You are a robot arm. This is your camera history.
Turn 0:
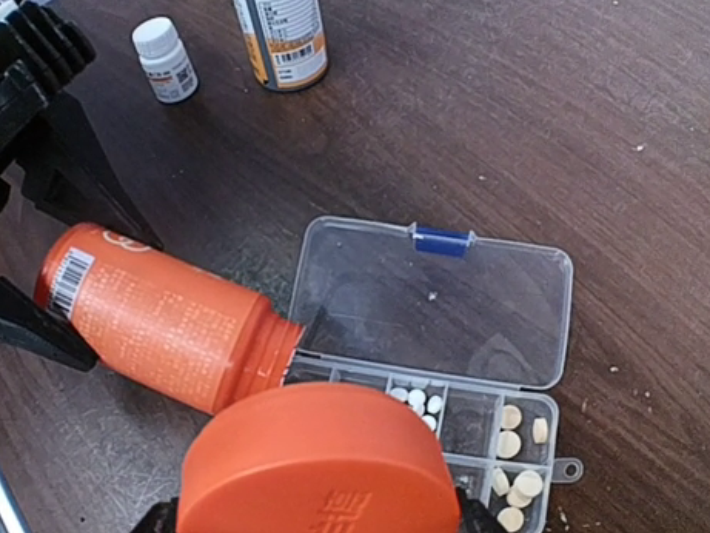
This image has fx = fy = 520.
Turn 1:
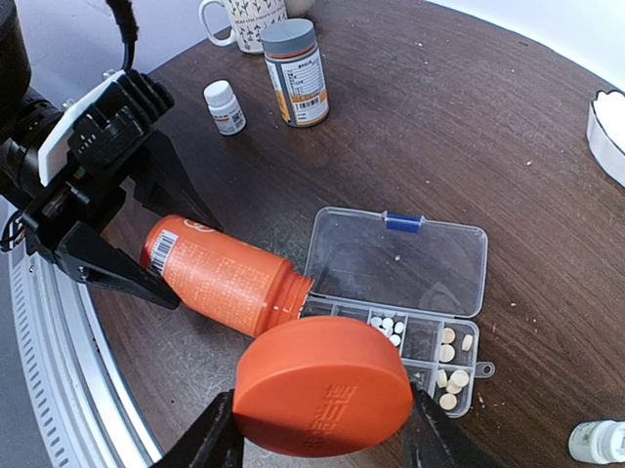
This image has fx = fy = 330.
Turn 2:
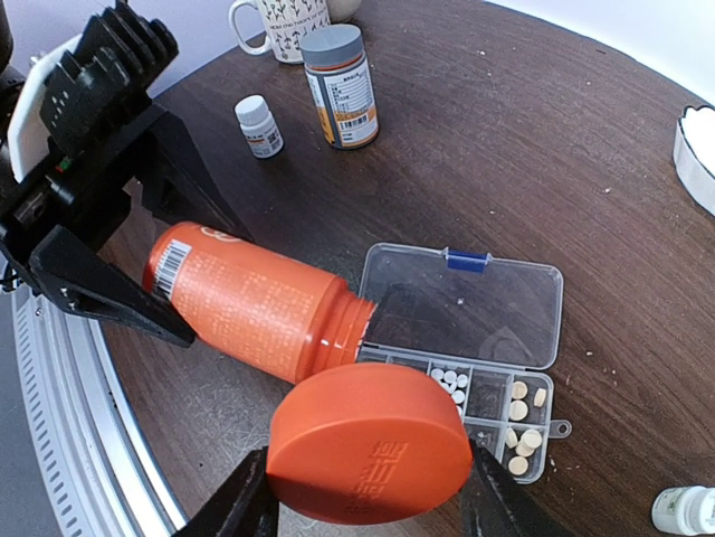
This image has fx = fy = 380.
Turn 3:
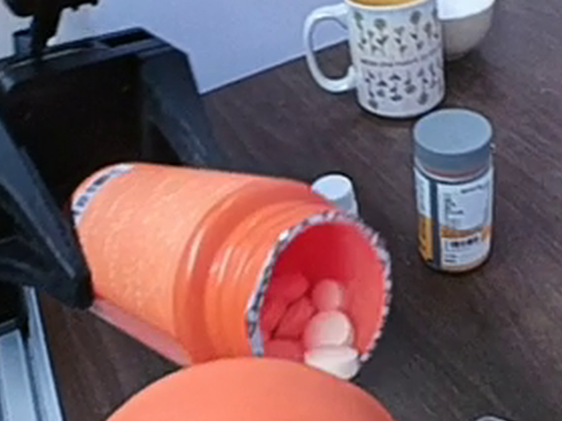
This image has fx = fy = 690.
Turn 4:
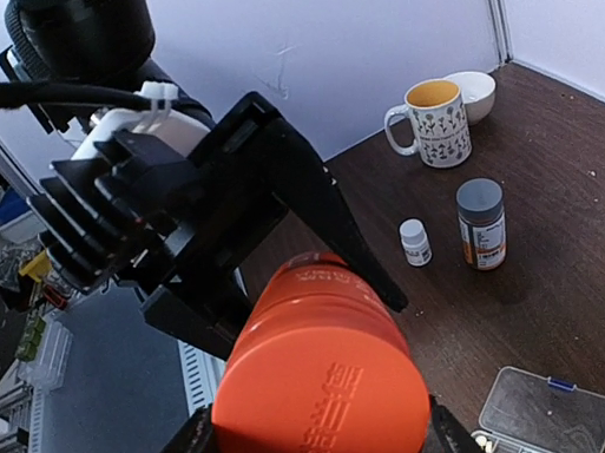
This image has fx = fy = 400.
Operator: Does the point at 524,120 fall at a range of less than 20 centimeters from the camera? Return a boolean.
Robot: False
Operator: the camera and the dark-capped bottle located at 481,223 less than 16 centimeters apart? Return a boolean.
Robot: False
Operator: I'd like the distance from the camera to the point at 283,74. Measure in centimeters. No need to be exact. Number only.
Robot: 69
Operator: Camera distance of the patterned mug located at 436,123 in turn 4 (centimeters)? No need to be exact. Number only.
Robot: 54
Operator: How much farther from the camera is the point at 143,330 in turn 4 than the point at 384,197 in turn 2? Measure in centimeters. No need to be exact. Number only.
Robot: 31
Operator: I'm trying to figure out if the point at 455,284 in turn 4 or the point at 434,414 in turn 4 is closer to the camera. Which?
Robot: point at 434,414 in turn 4
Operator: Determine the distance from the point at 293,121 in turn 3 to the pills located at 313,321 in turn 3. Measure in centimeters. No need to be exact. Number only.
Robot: 52
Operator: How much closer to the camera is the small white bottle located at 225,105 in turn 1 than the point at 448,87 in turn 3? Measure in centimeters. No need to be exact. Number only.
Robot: 35
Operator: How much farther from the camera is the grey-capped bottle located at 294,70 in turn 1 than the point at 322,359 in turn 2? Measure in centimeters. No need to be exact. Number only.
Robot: 14
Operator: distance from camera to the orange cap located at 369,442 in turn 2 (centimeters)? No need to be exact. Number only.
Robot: 7
